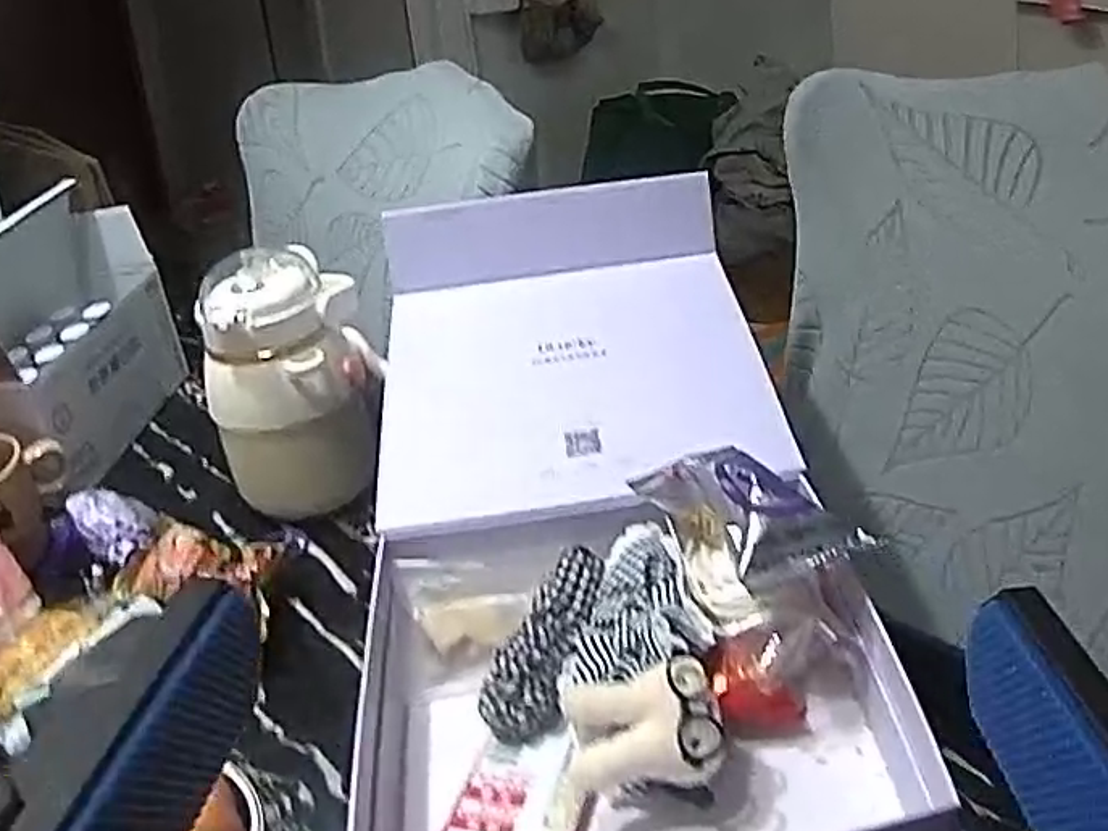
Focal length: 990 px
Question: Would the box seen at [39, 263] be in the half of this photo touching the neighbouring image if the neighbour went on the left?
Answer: yes

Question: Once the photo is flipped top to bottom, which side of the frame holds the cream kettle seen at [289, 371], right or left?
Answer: left

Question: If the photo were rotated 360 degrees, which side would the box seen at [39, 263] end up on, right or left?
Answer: left

